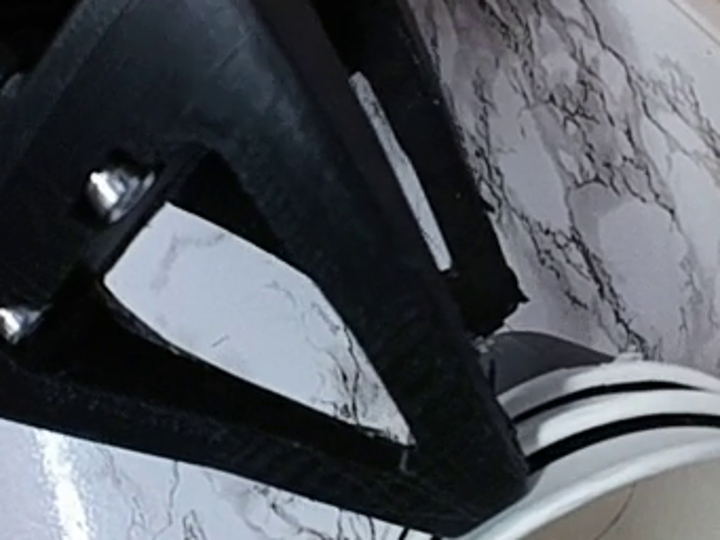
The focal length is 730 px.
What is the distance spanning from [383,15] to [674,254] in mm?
235

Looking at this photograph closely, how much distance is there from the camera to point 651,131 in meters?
0.318

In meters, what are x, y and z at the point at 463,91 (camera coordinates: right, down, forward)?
(0.045, -0.078, 0.311)

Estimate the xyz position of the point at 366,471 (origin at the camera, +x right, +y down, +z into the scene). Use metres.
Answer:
(0.001, 0.025, 0.088)

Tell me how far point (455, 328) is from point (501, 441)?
0.017 meters

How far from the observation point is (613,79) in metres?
0.319

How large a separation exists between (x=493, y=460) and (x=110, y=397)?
46 mm

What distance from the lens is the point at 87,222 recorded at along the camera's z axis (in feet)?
0.218

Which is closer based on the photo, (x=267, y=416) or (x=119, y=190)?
(x=119, y=190)

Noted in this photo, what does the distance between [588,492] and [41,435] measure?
0.258m

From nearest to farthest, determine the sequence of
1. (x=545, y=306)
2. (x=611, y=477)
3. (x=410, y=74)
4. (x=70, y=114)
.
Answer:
(x=70, y=114) → (x=611, y=477) → (x=410, y=74) → (x=545, y=306)

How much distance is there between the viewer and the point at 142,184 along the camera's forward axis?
67mm

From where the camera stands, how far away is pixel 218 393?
8.8 centimetres

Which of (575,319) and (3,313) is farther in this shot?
(575,319)

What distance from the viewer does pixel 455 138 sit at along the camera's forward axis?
0.133 meters

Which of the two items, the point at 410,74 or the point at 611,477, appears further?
the point at 410,74

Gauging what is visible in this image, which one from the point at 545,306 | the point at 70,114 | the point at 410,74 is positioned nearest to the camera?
the point at 70,114

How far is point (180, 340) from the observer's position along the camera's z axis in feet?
0.949

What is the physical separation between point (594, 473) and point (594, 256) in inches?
9.40

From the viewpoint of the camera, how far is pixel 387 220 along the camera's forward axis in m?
0.069

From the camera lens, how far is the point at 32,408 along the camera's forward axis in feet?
0.261

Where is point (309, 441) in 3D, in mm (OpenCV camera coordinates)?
(-6, 21, 88)

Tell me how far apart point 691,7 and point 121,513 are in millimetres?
352
